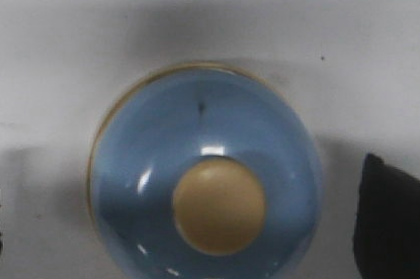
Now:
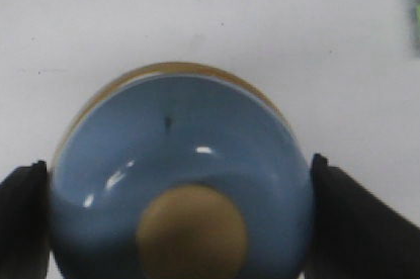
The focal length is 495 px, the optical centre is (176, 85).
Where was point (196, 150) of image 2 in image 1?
moved
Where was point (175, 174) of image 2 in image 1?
moved
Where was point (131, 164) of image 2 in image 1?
moved
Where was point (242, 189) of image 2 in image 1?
moved
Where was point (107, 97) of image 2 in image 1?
moved
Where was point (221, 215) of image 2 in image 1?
moved
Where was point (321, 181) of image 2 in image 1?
on the gripper
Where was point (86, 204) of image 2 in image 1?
moved
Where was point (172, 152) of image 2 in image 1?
moved
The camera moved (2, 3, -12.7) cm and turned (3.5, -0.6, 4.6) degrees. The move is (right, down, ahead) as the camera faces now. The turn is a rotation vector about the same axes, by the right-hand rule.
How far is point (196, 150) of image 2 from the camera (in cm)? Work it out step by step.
Same point in image 1: it moved, so can't triangulate
Estimated depth ≈ 9.0 cm
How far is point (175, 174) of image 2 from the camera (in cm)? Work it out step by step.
Same point in image 1: it moved, so can't triangulate
Estimated depth ≈ 8.9 cm
